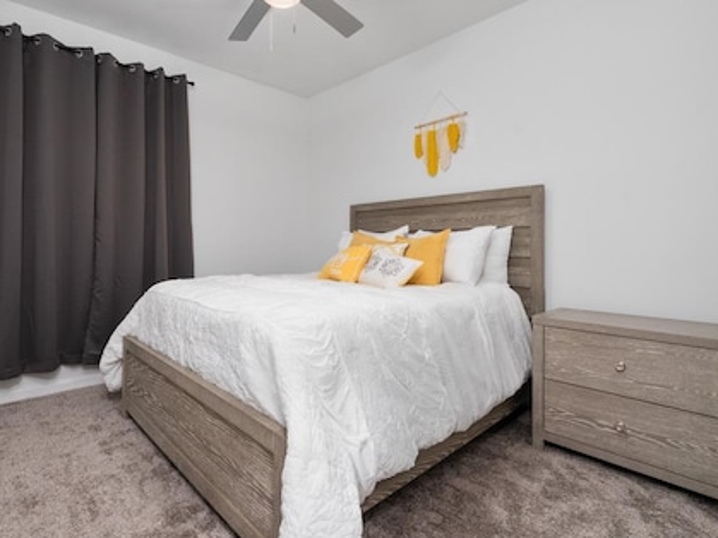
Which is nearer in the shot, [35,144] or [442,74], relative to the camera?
[35,144]

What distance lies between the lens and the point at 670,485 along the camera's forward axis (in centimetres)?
193

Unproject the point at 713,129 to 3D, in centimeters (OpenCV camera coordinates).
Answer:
(156, -64, 217)

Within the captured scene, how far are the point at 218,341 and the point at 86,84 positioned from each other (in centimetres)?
212

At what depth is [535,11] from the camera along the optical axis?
104 inches

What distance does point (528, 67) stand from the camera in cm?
268

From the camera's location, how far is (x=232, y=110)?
3348 mm

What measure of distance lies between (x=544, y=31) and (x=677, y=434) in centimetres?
218

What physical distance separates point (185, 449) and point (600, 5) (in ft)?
9.97

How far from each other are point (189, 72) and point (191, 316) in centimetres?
236

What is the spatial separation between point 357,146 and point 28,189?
2529 millimetres

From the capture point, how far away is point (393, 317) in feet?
5.21

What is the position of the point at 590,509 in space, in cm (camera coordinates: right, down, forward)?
(81, 88, 172)

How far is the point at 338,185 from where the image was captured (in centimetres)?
376

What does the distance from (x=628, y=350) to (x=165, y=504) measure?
1960 millimetres

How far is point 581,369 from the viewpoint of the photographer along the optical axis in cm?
204

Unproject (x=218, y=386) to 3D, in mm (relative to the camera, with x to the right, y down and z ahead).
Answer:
(-537, 436, 1451)

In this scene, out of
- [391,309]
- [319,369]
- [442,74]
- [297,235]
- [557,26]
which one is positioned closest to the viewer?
[319,369]

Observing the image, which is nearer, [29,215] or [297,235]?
[29,215]

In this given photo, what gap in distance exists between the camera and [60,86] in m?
2.22

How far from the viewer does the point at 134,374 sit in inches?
77.9

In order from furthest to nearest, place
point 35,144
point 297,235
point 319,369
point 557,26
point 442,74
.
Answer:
1. point 297,235
2. point 442,74
3. point 557,26
4. point 35,144
5. point 319,369

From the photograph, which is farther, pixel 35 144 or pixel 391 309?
pixel 35 144
